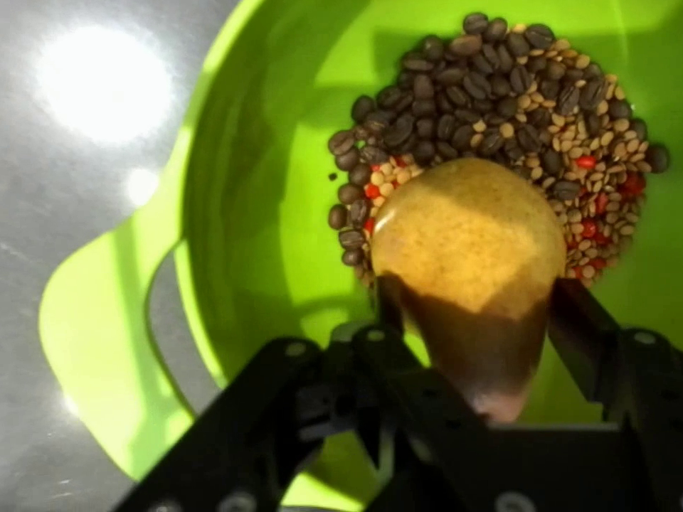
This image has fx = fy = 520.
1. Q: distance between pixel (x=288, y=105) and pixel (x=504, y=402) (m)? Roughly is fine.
About 0.12m apart.
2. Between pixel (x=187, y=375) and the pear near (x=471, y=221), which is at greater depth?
Looks like pixel (x=187, y=375).
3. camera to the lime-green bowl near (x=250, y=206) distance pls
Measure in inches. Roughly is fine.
Looks like 7in.
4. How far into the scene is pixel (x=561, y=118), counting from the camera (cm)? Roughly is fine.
Pixel (x=561, y=118) sits about 19cm away.
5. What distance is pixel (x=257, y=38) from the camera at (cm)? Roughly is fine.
Looks like 13cm.
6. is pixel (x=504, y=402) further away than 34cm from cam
no
